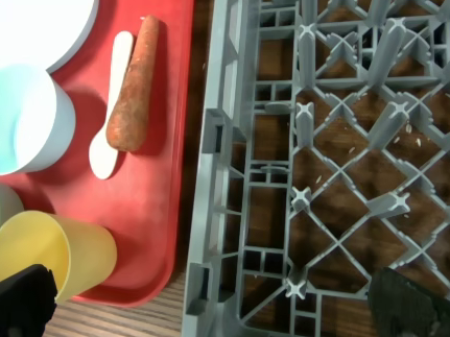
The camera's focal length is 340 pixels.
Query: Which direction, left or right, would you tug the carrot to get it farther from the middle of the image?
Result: Left.
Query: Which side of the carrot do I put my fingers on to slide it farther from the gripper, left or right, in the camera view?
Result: Right.
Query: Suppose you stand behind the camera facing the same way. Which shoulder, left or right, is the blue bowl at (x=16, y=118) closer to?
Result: Left.
